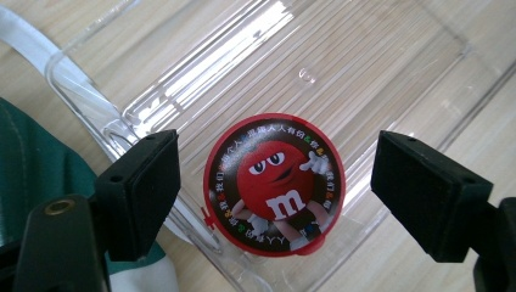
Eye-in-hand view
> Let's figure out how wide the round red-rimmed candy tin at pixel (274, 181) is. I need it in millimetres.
54 mm.
